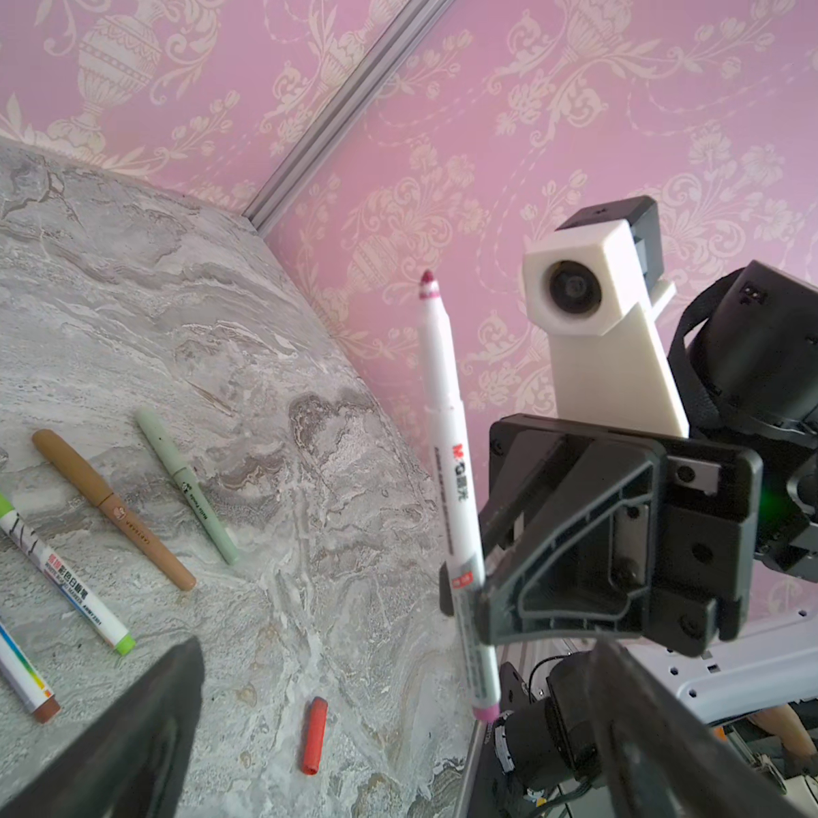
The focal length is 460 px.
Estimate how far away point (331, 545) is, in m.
0.460
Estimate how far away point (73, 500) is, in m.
0.299
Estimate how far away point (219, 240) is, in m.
0.658
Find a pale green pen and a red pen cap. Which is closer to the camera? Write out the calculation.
Pale green pen: pixel (187, 488), depth ≈ 35.8 cm
Red pen cap: pixel (314, 733), depth ≈ 31.9 cm
Compare the depths: 31.9 < 35.8
Closer: red pen cap
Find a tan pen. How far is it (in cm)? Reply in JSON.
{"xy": [110, 507], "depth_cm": 30.4}
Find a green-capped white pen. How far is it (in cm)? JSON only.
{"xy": [31, 545], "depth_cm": 25.9}
